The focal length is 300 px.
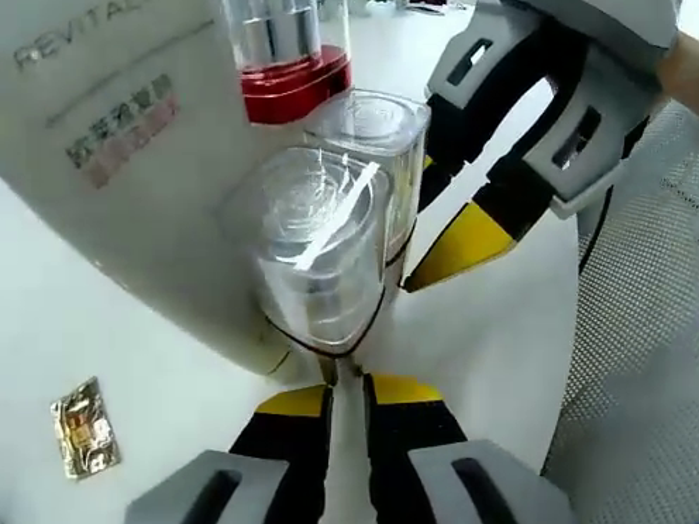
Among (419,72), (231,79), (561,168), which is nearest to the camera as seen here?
(231,79)

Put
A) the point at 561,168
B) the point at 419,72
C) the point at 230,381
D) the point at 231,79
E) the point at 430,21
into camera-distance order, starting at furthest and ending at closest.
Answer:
the point at 430,21 → the point at 419,72 → the point at 230,381 → the point at 561,168 → the point at 231,79

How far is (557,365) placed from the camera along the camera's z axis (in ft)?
0.461

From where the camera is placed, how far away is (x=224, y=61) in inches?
1.82

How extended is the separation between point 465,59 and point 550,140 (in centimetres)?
4.8

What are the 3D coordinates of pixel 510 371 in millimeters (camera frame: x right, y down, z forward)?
(91, 63, 143)

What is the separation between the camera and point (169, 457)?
11.7 cm

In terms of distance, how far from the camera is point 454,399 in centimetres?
13.8

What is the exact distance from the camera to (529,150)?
0.268 feet

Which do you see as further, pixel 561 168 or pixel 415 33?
pixel 415 33

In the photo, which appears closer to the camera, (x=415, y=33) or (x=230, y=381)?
(x=230, y=381)

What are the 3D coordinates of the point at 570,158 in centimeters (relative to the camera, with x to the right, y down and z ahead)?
(7.3, -3.2, 7.4)

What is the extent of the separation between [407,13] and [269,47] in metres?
1.039

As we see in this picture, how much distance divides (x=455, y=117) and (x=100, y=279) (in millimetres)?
268

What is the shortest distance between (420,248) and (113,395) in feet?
0.746

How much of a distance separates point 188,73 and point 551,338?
0.680ft

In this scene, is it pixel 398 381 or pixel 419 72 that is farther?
pixel 419 72

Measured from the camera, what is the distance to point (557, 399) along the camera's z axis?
0.424 feet

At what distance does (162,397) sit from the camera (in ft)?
0.448

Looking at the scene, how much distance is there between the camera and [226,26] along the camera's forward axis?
4.3 cm

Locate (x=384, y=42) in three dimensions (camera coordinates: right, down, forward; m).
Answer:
(0.073, -0.428, 0.469)

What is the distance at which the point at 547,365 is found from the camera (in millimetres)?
142

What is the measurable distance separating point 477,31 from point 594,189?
0.254 feet
